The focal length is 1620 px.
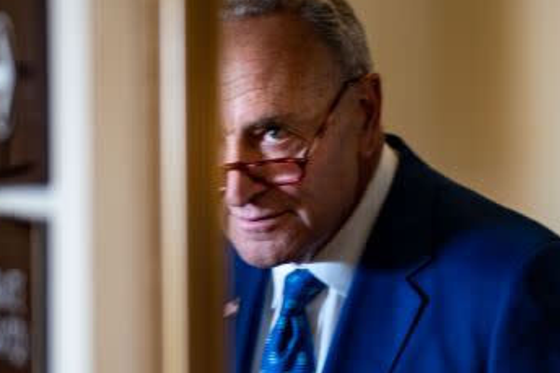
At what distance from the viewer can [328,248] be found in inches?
62.4

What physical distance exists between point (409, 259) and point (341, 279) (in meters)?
0.07

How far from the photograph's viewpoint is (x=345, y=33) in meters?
1.57

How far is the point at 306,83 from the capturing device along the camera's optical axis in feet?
5.15

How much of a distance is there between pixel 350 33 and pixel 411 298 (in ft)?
0.87

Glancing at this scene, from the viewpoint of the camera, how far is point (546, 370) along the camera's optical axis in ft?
5.11

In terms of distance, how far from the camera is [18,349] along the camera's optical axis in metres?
1.48

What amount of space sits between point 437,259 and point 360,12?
0.25 metres

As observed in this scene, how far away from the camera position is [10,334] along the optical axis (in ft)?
4.92

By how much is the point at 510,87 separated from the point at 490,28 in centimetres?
6

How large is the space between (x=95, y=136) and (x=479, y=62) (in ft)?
1.40

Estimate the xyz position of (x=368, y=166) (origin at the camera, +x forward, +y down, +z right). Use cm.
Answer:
(158, -2, 9)

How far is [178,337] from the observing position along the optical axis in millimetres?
1386

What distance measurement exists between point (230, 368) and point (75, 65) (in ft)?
0.97

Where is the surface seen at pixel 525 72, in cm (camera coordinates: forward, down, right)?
(161, -11, 24)

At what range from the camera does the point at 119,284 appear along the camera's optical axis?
139 centimetres

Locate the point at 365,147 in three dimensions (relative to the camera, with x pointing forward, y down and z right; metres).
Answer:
(1.59, -0.04, 0.08)

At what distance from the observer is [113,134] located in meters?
1.38
